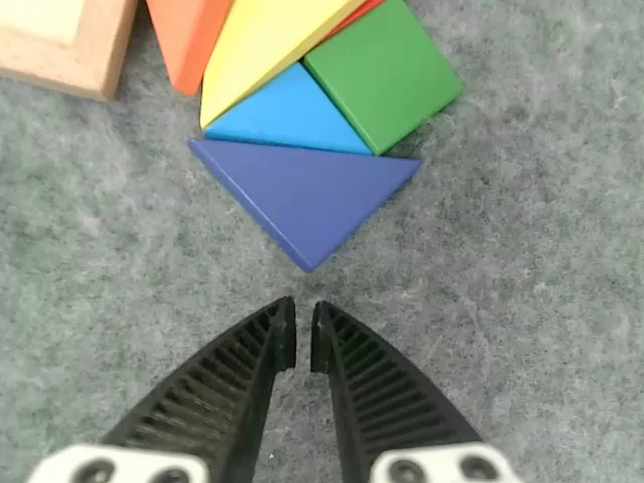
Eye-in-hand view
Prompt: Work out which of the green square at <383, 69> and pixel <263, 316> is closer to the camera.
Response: Pixel <263, 316>.

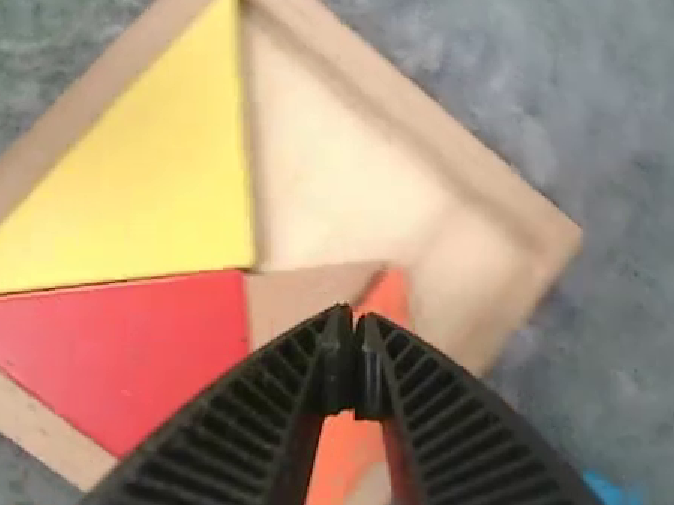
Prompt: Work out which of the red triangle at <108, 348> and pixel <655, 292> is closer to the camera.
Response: The red triangle at <108, 348>.

